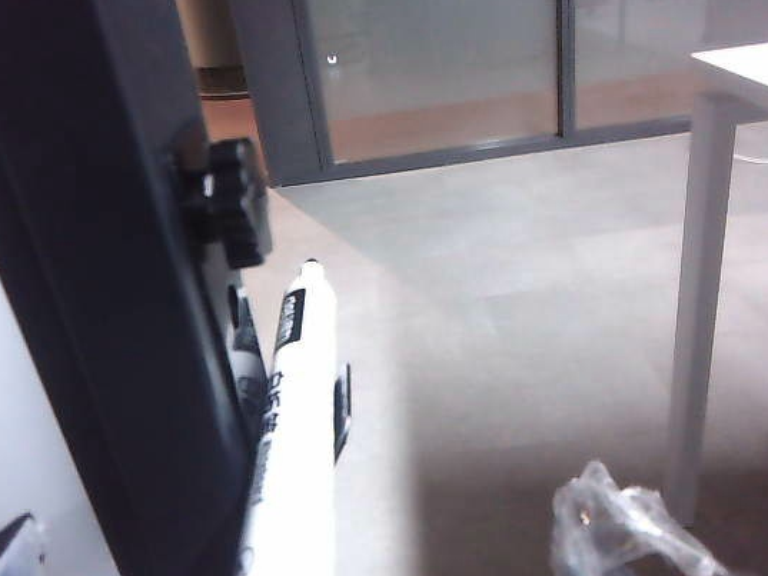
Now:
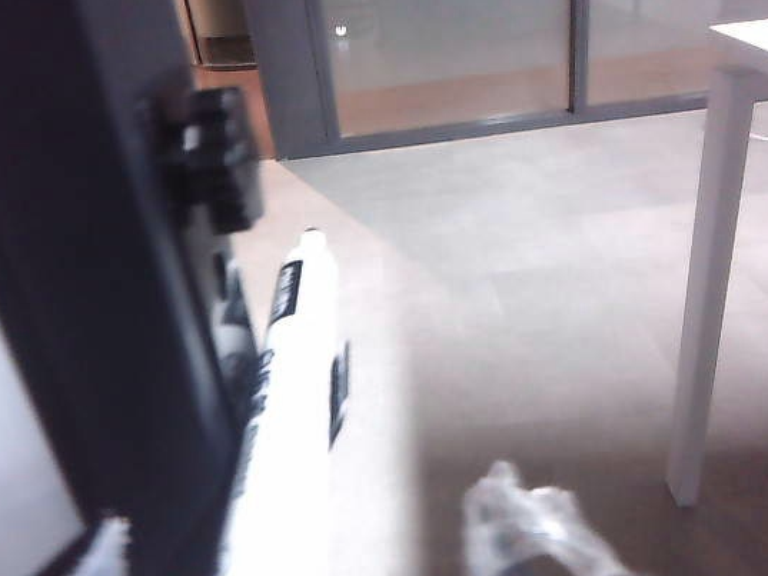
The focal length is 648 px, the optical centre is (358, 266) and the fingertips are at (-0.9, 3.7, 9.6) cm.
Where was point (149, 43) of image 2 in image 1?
[170, 100]
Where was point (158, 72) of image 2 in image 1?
[179, 126]
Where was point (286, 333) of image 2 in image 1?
[292, 358]
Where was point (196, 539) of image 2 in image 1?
[215, 544]
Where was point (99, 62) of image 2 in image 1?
[133, 122]
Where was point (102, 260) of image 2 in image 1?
[131, 293]
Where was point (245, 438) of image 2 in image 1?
[259, 452]
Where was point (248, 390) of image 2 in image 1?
[259, 410]
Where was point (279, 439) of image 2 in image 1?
[290, 454]
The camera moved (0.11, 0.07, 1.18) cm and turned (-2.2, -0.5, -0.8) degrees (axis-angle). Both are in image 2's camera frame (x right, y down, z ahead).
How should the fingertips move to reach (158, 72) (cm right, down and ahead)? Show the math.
In image 1: (179, 126)
Lens distortion: small
With the camera's turn undone = (179, 126) rotated by (2.2, 0.5, 0.8) degrees = (186, 98)
Parallax in x = 186 - 158 = 28 px
Pixels from centre = 186 - 358 = -172 px
Depth = (focal length * move right - pixels from centre * move ahead) / parallax = (648 * 0.11 - (-172) * 1.18) / 28 = (71.28 - (-202.96)) / 28 = 274.24 / 28 = 9.8 cm
Right of the camera = (x - centre x) * depth / focal length = (158 - 358) * 9.8 / 648 = -3.0 cm
Down from the camera = (y - centre y) * depth / focal length = (72 - 266) * 9.8 / 648 = -2.9 cm
Offset = (right, down, depth) - fingertips = (-3.0, -2.9, 9.8) - (-0.9, 3.7, 9.6) = (-2.1, -6.6, 0.2) cm
Between the fingers? no
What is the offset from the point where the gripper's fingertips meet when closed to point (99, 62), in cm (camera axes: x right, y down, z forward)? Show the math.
In image 1: (133, 122)
Lens distortion: small
With the camera's turn undone = (133, 122) rotated by (2.2, 0.5, 0.8) degrees = (139, 93)
Parallax in x = 139 - 99 = 40 px
Pixels from centre = 139 - 358 = -219 px
Depth = (focal length * move right - pixels from centre * move ahead) / parallax = (648 * 0.11 - (-219) * 1.18) / 40 = (71.28 - (-258.42)) / 40 = 329.7 / 40 = 8.2 cm
Right of the camera = (x - centre x) * depth / focal length = (99 - 358) * 8.2 / 648 = -3.3 cm
Down from the camera = (y - centre y) * depth / focal length = (62 - 266) * 8.2 / 648 = -2.6 cm
Offset = (right, down, depth) - fingertips = (-3.3, -2.6, 8.2) - (-0.9, 3.7, 9.6) = (-2.4, -6.3, -1.4) cm
Between the fingers? no
